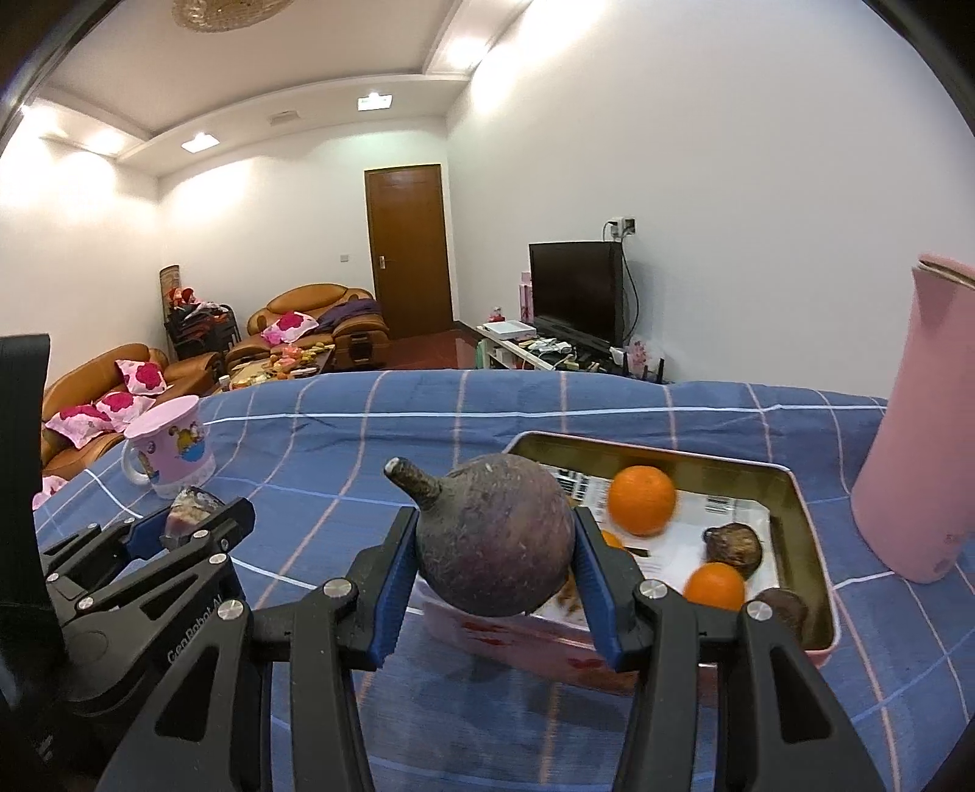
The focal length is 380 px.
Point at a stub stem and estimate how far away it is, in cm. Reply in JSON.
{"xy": [414, 482], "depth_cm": 9.3}
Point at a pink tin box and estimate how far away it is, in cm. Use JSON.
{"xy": [792, 485], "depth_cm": 18.1}
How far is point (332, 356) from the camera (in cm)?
228.3
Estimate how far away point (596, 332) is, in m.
1.598
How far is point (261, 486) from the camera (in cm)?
30.1
